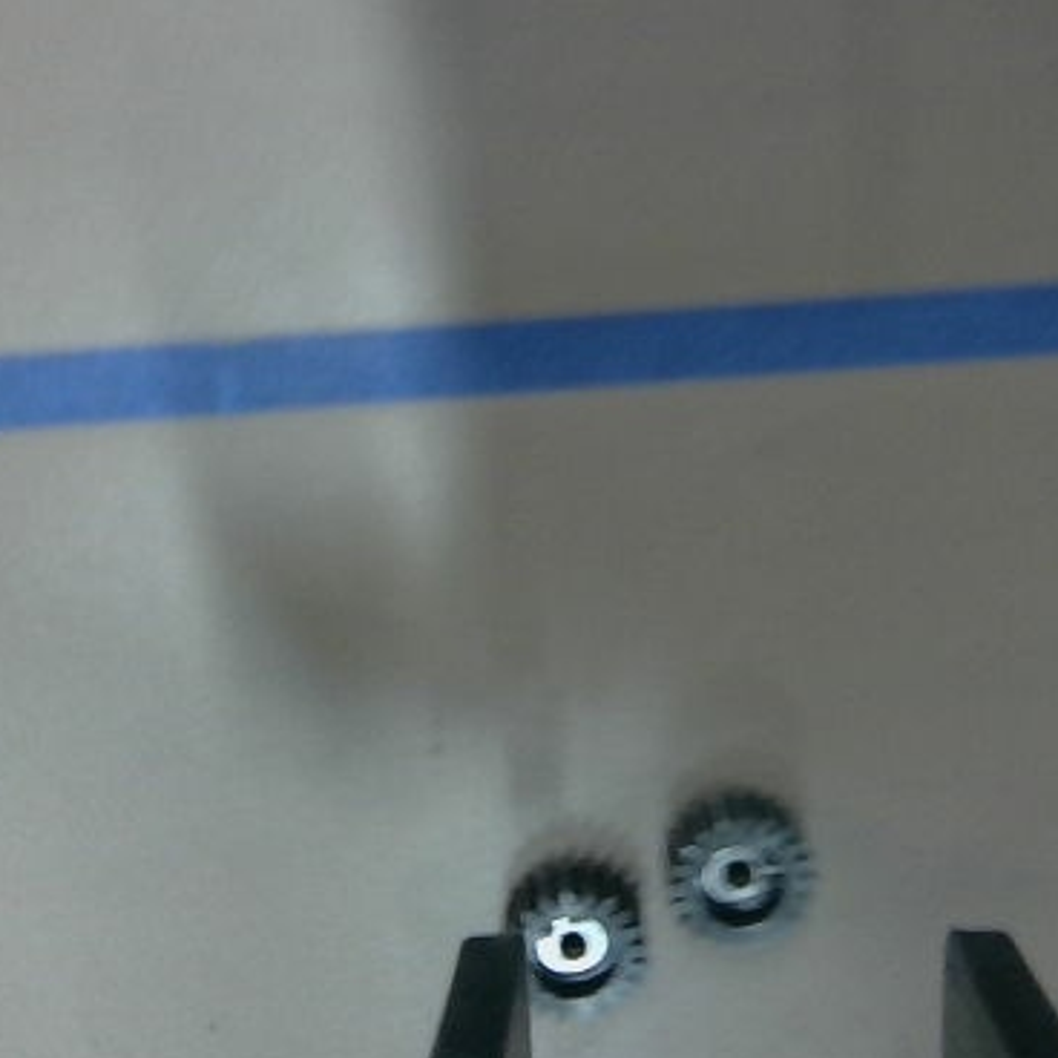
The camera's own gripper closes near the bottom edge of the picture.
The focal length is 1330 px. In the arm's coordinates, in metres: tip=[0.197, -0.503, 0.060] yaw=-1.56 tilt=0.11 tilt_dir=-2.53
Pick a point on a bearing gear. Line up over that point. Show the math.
Bearing gear: at (743, 869)
Spot straight below the gripper: (691, 823)
Offset right in the image ~ 0.009 m
Offset up in the image ~ -0.010 m
Image right, in the arm's axes = (cos(yaw), sin(yaw)) = (cos(-1.56), sin(-1.56)) = (0.011, -1.000)
Image up, in the arm's axes = (-sin(yaw), cos(yaw)) = (1.000, 0.011)
Move = offset right * image right + offset up * image up = 0.009 * (0.011, -1.000) + (-0.010) * (1.000, 0.011) = (-0.010, -0.009) m
New position = tip + move = (0.197, -0.503) + (-0.010, -0.009) = (0.187, -0.512) m
Length of the move = sqrt((-0.010)**2 + (-0.009)**2) = 0.013 m
Lined up already (within 0.02 m)? 0.013 < 0.02, so yes
